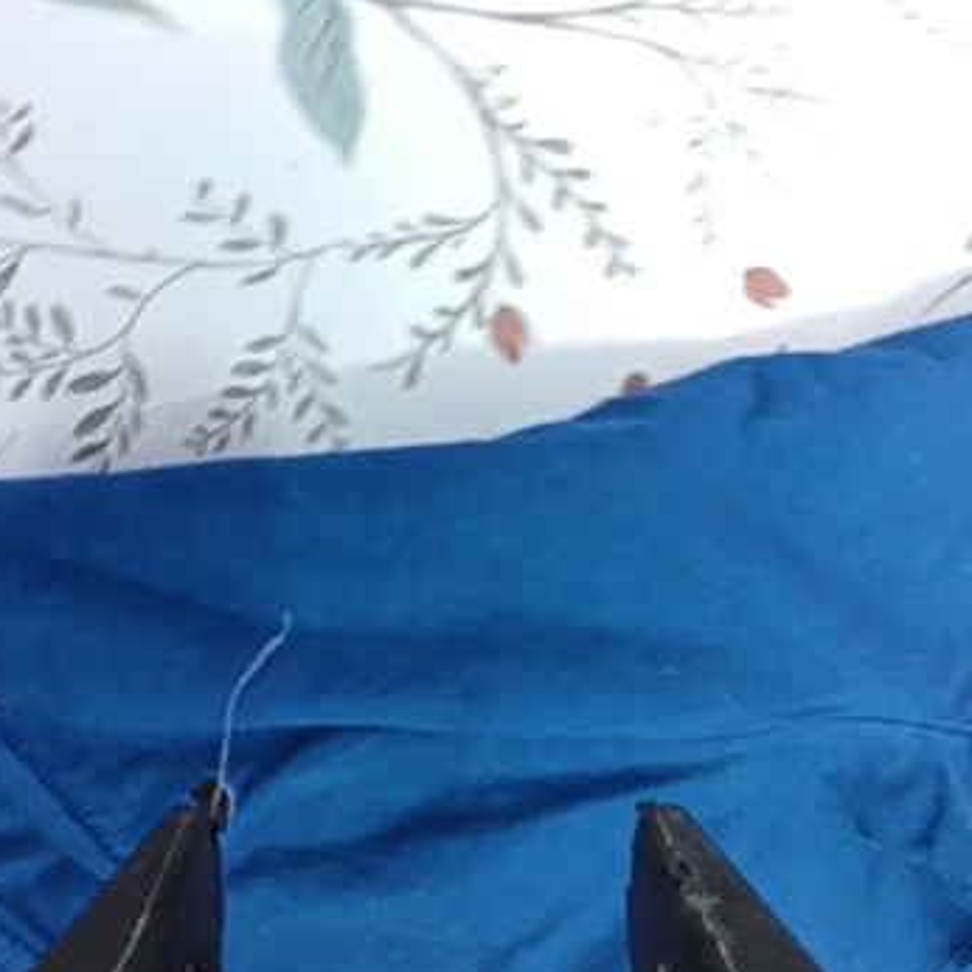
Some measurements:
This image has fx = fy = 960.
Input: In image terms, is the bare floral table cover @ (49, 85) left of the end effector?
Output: yes
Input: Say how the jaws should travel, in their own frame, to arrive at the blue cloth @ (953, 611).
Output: right by 0.123 meters, down by 0.048 meters, forward by 0.090 meters
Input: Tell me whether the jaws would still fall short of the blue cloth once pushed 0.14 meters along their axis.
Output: no
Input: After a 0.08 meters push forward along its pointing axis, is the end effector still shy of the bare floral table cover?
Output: yes
